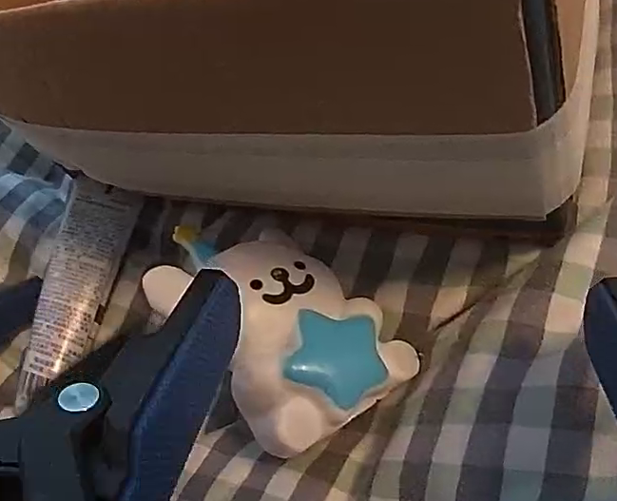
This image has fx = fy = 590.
What's the distance to the white seal toy at [301, 345] from the camera position, in inches? Not visible? Then just say 'null'.
Answer: The estimated depth of the white seal toy at [301, 345] from the camera is 6.0 inches.
What's the range from the camera to the cardboard box at [320, 60], in inches? Not visible? Then just say 'null'.
Answer: Relative to the camera, the cardboard box at [320, 60] sits at a depth of 4.1 inches.
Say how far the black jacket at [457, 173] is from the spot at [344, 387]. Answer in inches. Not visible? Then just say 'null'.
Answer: null
Give the depth of the spot at [335, 50] relative to the camera. Answer in inches.
Answer: In this image, the depth of the spot at [335, 50] is roughly 4.0 inches.
distance from camera to the spot at [155, 242], in inches?
Answer: Along the camera's viewing axis, the spot at [155, 242] is 8.7 inches out.
